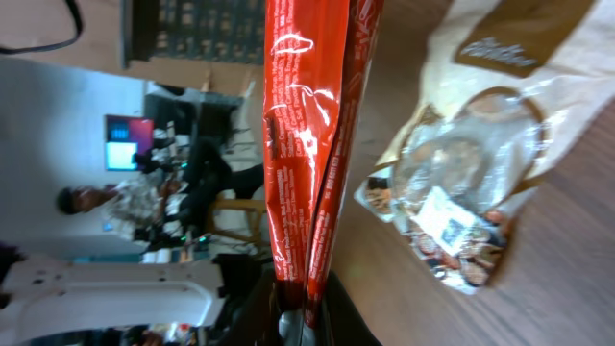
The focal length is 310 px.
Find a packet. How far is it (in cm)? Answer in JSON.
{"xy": [517, 81], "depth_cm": 21.2}
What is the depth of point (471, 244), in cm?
24.0
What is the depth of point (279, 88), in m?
0.08
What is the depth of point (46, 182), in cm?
295.4
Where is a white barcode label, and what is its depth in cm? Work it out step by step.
Position in the image: (445, 220)
Edges: (424, 204), (464, 236)
Size in the image = √((464 - 424)² + (236 - 204)²) = 51 px
True size ≈ 4.3 cm
Distance from the camera = focal length · true size / size in the image = 310 · 4.3 / 51 = 26.1 cm
